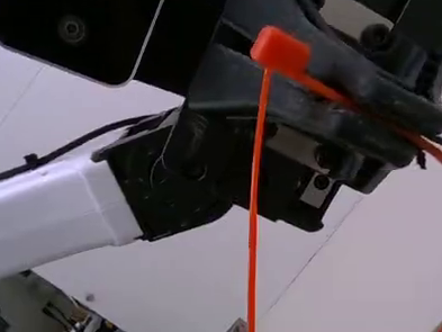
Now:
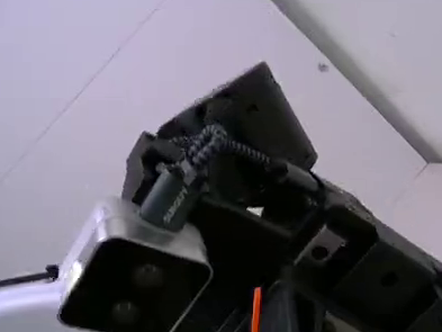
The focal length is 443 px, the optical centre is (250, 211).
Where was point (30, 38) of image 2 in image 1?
out of view
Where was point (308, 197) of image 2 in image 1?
moved
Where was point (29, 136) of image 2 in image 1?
[19, 81]
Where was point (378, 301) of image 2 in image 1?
moved
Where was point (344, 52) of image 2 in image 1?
out of view
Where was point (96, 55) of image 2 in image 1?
out of view
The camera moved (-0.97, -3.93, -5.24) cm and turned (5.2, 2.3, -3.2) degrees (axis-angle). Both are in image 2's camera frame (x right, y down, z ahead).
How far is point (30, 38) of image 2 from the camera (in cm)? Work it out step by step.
In image 1: out of view, so can't triangulate
Depth by eye ≈ 77.8 cm
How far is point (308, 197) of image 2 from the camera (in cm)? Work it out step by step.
In image 1: it moved, so can't triangulate
Depth by eye ≈ 21.1 cm
